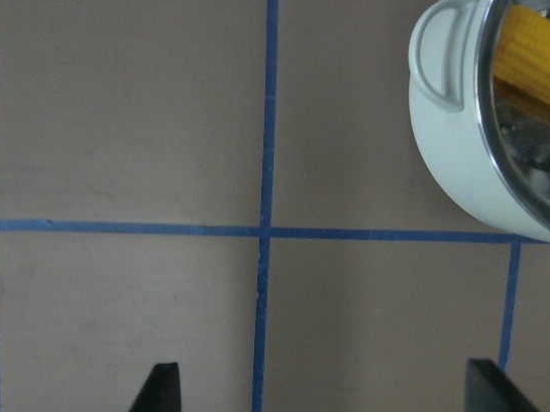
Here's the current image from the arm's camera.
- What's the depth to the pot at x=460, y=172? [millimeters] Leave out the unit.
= 337
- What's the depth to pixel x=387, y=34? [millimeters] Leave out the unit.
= 407
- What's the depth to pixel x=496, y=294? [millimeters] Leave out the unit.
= 445
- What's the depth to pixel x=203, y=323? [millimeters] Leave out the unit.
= 433
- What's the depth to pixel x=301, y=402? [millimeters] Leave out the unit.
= 448
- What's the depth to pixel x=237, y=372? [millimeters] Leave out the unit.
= 441
